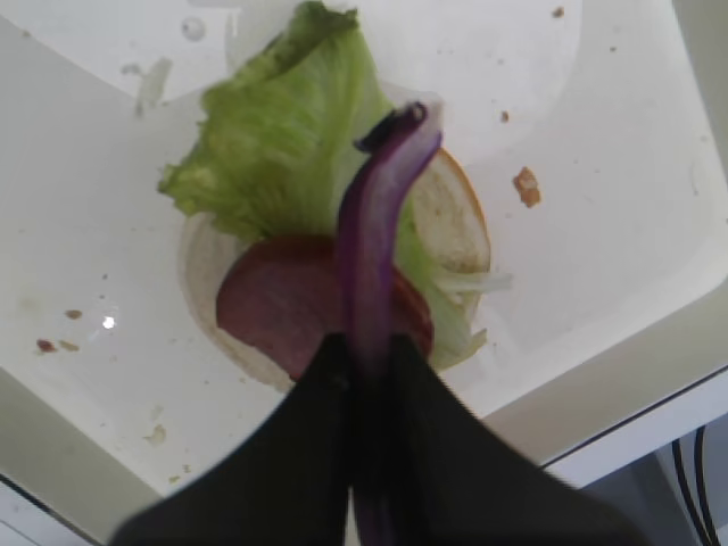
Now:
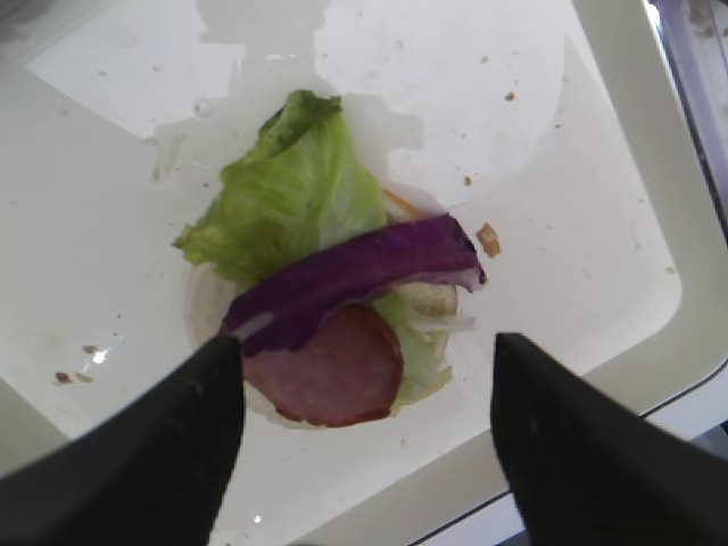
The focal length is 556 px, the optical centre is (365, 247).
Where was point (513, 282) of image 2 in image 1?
[552, 236]
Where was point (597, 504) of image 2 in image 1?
on the gripper
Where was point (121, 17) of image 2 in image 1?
out of view
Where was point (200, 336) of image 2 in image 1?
[197, 297]
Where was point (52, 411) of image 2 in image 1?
[37, 382]
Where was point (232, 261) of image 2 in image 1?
[229, 210]
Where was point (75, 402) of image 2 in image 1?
[62, 372]
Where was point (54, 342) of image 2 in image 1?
[33, 307]
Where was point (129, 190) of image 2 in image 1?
[107, 129]
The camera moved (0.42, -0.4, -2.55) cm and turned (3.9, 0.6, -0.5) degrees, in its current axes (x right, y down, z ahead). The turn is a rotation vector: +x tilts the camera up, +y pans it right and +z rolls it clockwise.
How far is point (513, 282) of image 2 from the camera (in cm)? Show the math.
Match in image 1: (552, 236)
Lens distortion: small
Without the rotation = (552, 236) rotated by (-3.9, -0.6, 0.5) degrees = (546, 275)
Shift in x = 546 - 513 = 33 px
Pixels from centre = 546 - 365 = 181 px
Depth = (focal length * move right - pixels from centre * move ahead) / shift = (556 * 0.42 - 181 * (-2.55)) / 33 = (233.52 - (-461.55)) / 33 = 695.07 / 33 = 21.1 cm
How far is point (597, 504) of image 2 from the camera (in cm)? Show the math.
Match in image 1: it moves with the camera, so can't triangulate
Depth by eye: about 7.2 cm
